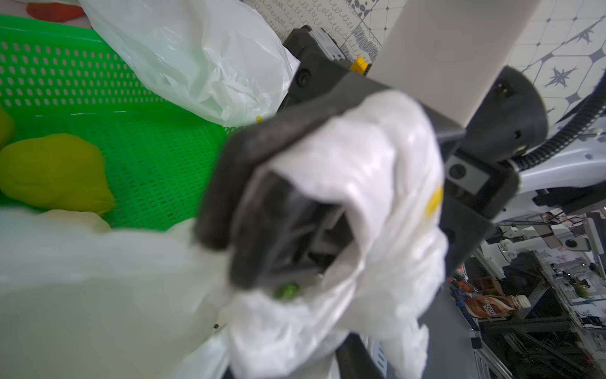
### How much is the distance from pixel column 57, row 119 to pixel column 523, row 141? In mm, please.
464

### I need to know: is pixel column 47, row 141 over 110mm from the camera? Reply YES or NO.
YES

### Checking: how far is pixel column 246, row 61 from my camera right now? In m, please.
0.332

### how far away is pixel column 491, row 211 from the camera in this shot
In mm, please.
82

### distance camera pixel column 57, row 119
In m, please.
0.264

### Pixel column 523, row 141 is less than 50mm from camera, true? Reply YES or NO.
NO

